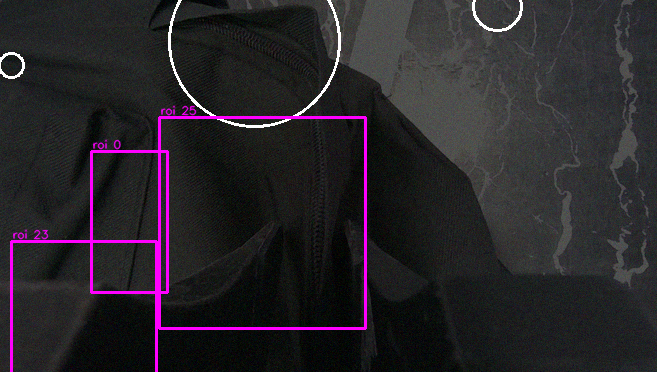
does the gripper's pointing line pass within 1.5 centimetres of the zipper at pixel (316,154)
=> no
